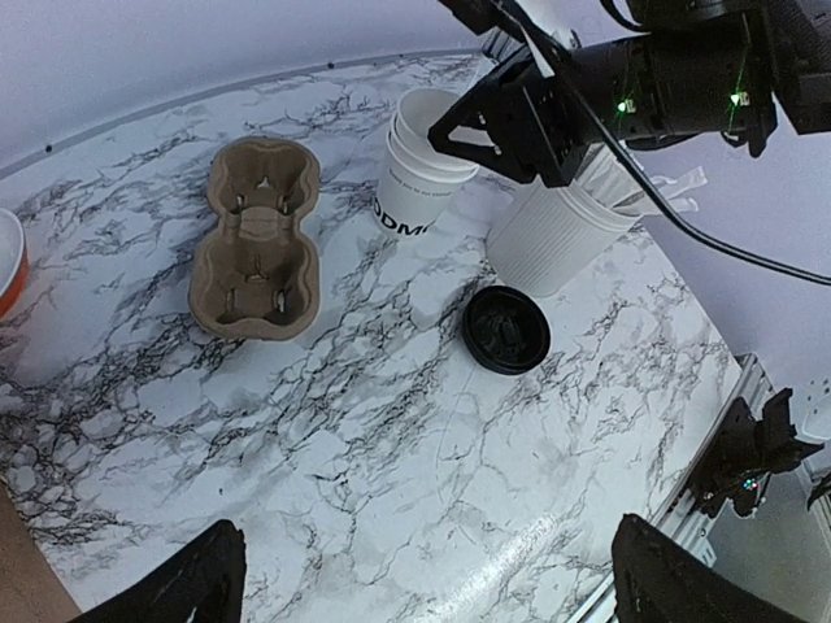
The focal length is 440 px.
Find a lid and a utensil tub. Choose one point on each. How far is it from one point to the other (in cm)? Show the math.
Lid: at (507, 329), depth ≈ 43.0 cm
Utensil tub: at (560, 234), depth ≈ 38.4 cm
Gap across the image ≈ 9.7 cm
Depth gap = 43.0 − 38.4 = 4.6 cm
Distance = √(gap across the image² + depth gap²) = √(9.7² + 4.6²) = 10.7 cm
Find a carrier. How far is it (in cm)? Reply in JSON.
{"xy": [261, 240], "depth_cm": 35.0}
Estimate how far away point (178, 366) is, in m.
0.326
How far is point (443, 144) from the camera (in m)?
0.275
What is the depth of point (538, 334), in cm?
42.5
